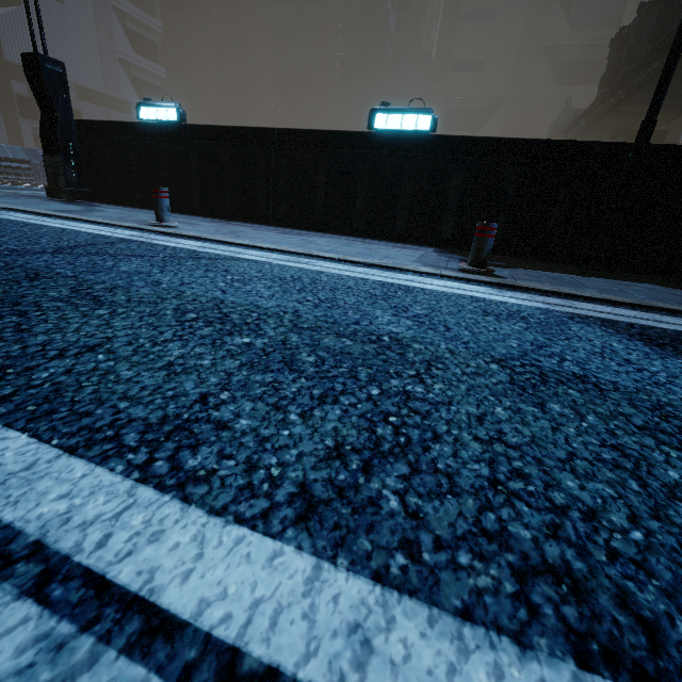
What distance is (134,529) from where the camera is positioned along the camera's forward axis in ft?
2.28

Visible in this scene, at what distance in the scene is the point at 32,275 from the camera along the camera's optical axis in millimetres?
2299

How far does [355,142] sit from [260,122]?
69029mm

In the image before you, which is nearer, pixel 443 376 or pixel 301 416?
pixel 301 416

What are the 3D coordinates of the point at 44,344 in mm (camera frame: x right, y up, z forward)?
(-1215, -15, 1396)

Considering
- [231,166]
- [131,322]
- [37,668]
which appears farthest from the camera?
[231,166]

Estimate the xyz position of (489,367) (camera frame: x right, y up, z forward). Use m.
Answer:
(0.71, -0.12, 1.62)

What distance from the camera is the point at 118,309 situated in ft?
6.09

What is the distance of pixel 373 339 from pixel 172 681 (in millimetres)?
1474

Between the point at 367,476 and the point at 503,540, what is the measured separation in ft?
1.09

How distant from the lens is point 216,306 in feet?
6.79

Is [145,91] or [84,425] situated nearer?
[84,425]

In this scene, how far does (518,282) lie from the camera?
3.78m

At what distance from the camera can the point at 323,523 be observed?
0.75 m

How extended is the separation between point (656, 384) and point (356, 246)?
4.61m

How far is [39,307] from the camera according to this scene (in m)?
1.77

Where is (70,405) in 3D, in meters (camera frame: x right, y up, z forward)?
(-0.83, -0.20, 1.05)

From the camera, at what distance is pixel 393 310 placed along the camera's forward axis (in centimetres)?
236

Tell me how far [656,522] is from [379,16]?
67645 millimetres

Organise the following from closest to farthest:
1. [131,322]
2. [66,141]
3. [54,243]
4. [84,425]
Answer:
[84,425], [131,322], [54,243], [66,141]

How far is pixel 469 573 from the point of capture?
0.68m

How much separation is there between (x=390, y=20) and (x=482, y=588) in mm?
67464

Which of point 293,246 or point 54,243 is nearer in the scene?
point 54,243
